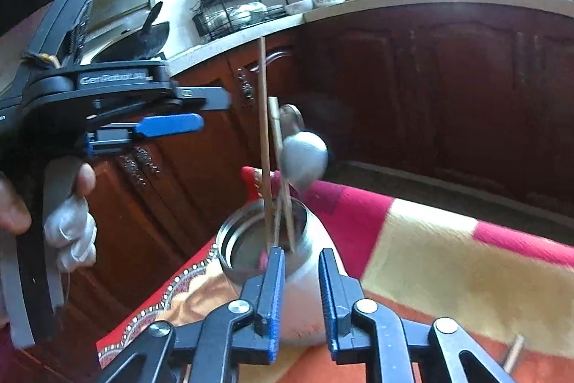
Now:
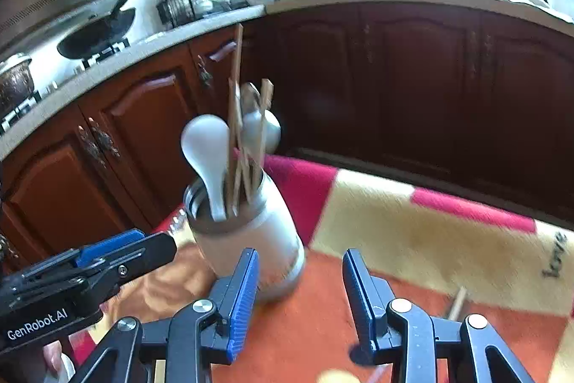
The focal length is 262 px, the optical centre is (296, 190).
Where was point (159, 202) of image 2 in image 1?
[202, 218]
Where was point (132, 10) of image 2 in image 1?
[165, 24]
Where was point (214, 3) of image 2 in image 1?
[251, 13]
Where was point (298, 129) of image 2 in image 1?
[347, 143]
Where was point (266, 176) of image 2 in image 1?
[309, 218]
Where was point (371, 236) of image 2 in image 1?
[426, 277]
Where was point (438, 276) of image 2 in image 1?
[496, 322]
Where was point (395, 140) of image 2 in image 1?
[446, 152]
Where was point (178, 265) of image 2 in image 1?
[214, 297]
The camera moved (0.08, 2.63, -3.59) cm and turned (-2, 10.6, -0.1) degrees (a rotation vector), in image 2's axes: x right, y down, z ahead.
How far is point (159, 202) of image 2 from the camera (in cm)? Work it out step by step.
Match in image 1: (202, 218)
Lens distortion: too large to triangulate
Depth ≈ 78.9 cm
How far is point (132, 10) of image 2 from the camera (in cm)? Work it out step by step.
Match in image 1: (165, 24)
Lens distortion: too large to triangulate
Depth ≈ 63.1 cm
